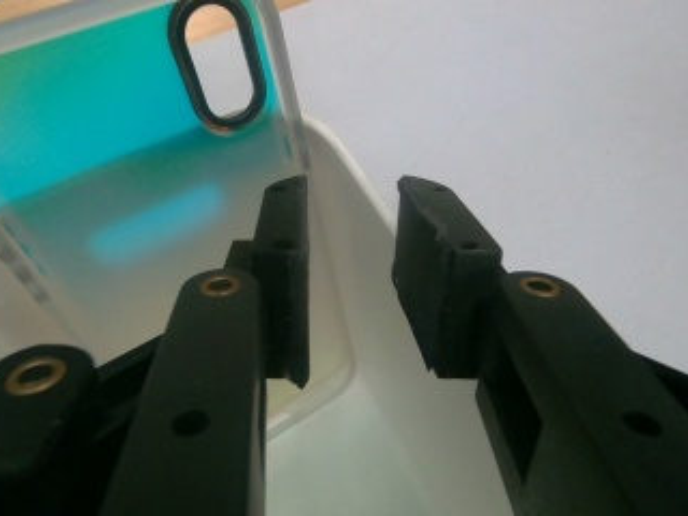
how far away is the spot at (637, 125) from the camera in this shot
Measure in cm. It's 26.4 centimeters away.
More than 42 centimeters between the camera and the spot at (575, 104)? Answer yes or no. no
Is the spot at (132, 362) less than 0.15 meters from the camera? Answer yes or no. yes
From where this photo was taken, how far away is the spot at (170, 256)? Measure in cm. Close to 12.7 centimeters.
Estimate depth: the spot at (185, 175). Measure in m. Approximately 0.113 meters.
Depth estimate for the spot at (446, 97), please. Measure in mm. It's 254 millimeters away.
